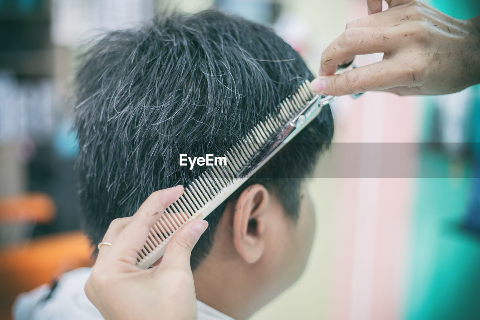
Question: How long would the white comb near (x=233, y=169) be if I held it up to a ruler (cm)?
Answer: 18.0

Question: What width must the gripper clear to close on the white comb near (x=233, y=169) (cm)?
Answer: 2.4

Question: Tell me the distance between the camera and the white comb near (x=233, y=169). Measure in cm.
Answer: 34.0

